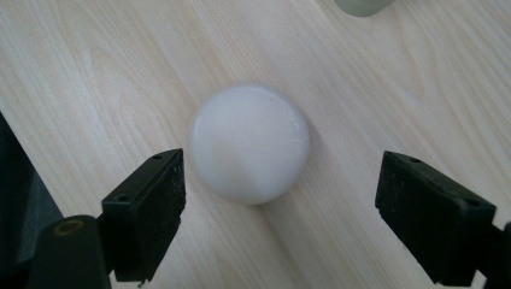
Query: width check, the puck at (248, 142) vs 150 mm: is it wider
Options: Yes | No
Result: No
